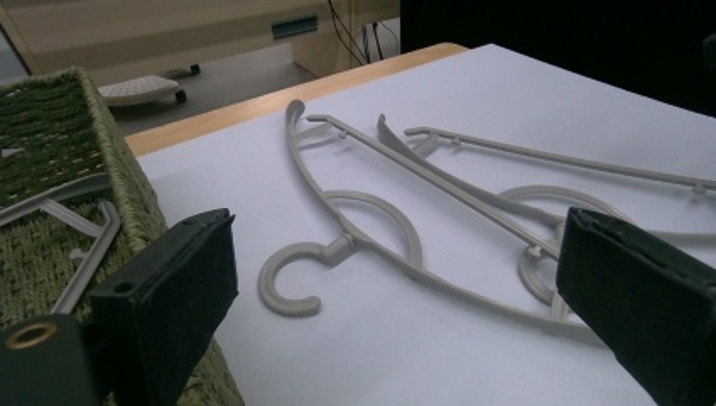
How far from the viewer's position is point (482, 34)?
1.20m

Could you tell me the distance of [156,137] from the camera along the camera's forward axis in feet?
1.51

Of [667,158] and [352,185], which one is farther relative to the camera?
[667,158]

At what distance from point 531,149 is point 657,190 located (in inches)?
4.84

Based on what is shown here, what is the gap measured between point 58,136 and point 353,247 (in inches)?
10.49

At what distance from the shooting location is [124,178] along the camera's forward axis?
0.620ft

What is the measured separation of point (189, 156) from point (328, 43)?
5.126 ft

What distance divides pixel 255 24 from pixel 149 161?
4.070 ft

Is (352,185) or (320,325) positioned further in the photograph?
(352,185)

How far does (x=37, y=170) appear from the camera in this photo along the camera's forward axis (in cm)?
30.9

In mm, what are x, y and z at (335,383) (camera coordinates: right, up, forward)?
(-15, -111, 225)

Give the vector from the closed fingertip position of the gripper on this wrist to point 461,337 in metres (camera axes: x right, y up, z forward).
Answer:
(0.060, -0.083, 0.133)

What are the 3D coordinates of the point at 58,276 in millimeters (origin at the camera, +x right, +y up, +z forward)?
(-229, -56, 277)

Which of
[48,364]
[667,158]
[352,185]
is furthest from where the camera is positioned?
[667,158]

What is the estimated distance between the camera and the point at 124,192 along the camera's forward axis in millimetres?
177

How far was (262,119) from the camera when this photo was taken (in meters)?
0.47

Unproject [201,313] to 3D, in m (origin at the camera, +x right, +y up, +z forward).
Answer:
(-0.033, -0.024, 0.078)

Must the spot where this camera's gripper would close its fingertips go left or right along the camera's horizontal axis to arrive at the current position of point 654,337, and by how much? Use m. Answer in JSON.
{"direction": "right", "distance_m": 0.046}

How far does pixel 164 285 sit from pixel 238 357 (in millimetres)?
198

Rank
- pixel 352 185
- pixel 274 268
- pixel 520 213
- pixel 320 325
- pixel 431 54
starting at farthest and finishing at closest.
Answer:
pixel 431 54 > pixel 352 185 > pixel 520 213 > pixel 274 268 > pixel 320 325

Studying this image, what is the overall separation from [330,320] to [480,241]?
14.4 cm

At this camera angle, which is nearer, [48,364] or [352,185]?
[48,364]

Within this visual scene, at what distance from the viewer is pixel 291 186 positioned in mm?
366

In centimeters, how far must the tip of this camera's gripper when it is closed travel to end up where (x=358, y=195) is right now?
23.4

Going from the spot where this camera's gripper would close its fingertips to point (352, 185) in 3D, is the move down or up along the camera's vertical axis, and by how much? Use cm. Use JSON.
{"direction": "up", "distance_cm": 2.5}

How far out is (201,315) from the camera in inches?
3.06

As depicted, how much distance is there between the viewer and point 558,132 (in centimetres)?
43.9
